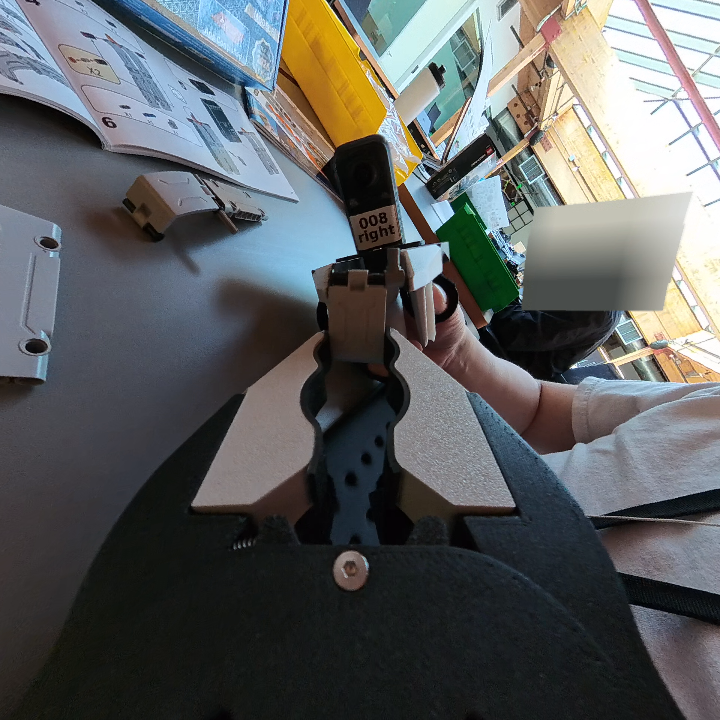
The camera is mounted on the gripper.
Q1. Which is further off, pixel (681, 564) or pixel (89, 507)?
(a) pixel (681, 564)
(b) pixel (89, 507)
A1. a

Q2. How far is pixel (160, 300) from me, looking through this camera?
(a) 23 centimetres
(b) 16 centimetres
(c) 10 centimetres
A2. b

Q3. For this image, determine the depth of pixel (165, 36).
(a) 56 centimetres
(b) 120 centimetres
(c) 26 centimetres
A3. c

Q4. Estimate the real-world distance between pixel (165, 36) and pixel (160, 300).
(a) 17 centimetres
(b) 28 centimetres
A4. b

